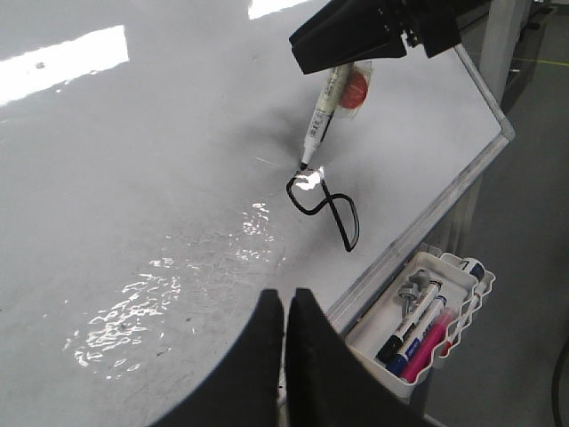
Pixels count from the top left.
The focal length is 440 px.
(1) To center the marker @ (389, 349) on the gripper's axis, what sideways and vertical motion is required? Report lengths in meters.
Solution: 0.123 m to the right and 0.266 m down to line up with the marker @ (389, 349).
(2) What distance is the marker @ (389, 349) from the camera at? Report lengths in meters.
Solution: About 0.499 m from the camera.
